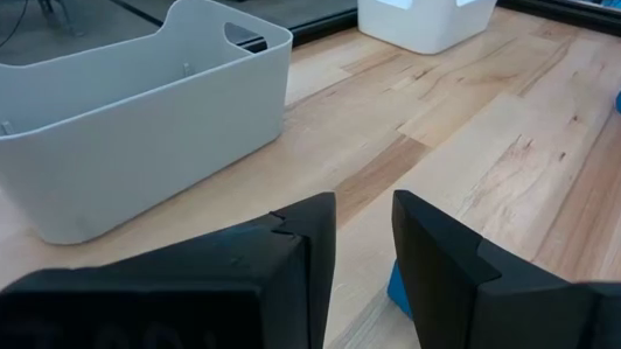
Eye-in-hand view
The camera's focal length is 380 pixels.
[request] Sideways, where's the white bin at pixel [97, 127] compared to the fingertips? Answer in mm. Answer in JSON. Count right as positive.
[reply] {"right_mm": -123}
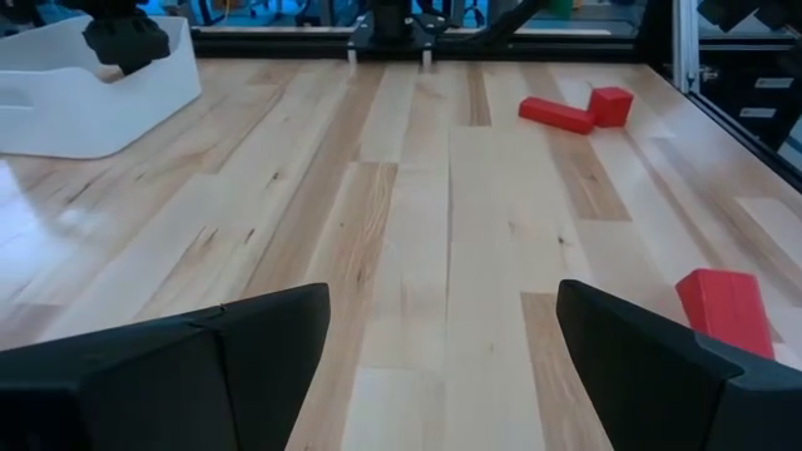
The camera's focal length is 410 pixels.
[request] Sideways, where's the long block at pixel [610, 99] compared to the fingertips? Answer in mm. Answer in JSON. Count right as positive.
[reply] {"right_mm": 190}
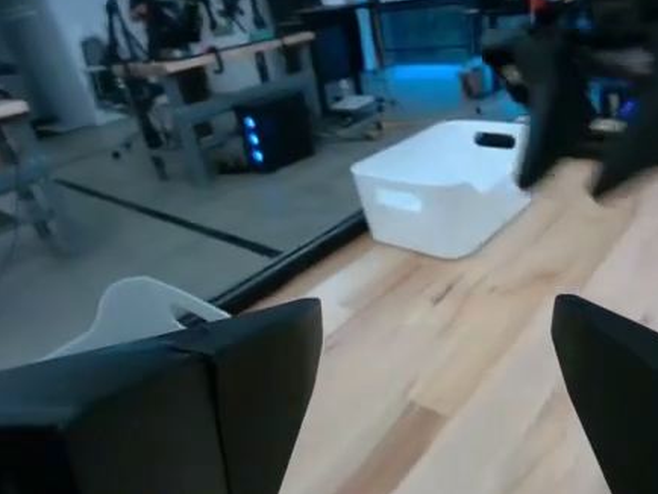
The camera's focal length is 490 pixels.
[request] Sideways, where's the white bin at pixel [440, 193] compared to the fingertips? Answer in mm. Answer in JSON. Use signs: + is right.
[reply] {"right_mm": 34}
